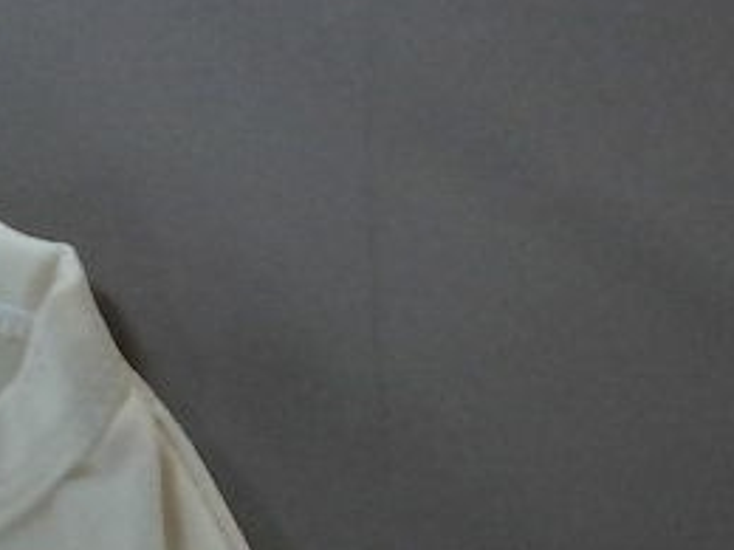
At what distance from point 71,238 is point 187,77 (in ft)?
0.102

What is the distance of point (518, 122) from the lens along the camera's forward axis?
0.195 m

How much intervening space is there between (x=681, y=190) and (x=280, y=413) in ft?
0.218

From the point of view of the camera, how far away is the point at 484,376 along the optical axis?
193 mm

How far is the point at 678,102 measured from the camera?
193 millimetres

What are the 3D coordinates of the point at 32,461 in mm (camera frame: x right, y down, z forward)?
(-51, 29, 196)

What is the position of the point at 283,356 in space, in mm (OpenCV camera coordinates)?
(-13, 12, 197)

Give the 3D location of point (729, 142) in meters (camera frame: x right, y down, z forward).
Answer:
(0.051, -0.019, 0.191)

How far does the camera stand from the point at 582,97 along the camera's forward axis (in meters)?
0.194

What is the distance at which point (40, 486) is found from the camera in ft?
0.643

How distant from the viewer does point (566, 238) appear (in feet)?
0.633

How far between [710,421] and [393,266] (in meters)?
0.049

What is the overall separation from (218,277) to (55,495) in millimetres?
41

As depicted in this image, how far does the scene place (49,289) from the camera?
0.653 feet

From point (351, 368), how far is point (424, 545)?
1.09 inches

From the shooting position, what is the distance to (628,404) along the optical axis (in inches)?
7.48

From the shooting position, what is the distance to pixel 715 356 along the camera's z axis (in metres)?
0.189

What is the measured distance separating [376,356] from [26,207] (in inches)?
2.39
